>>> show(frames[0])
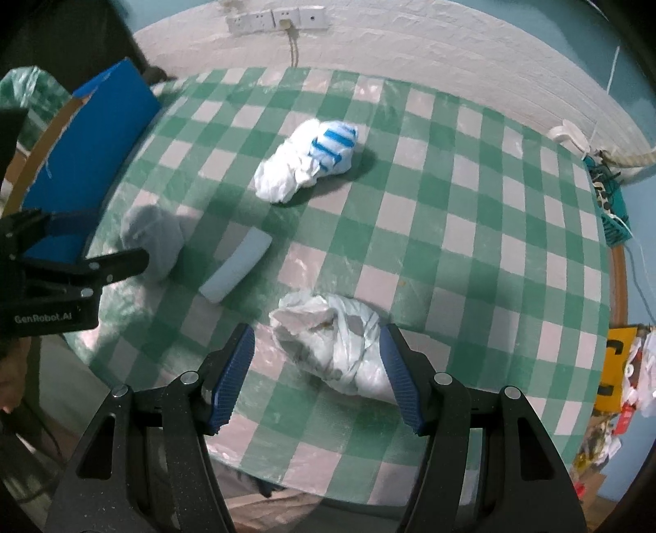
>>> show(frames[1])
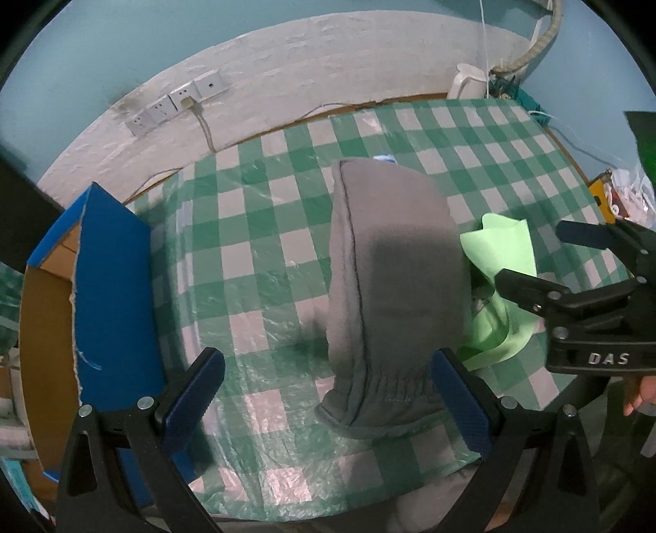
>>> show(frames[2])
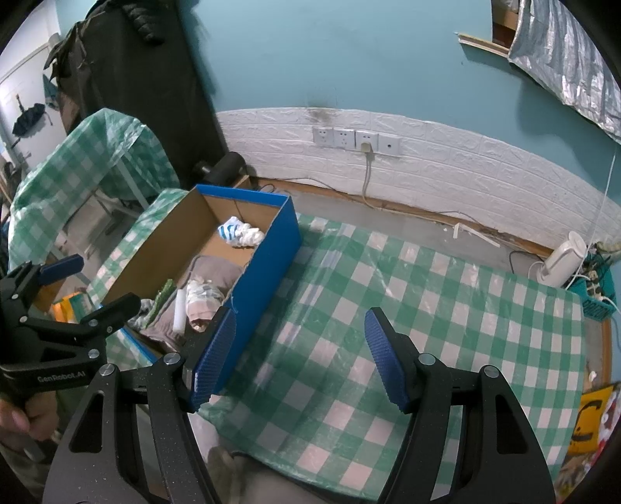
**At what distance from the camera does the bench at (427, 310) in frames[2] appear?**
12.9 inches

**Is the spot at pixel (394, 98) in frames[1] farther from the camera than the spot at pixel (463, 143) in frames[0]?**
Yes

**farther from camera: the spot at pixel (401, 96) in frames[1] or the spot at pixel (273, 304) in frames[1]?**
The spot at pixel (401, 96) in frames[1]

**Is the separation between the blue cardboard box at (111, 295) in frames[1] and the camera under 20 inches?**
Yes

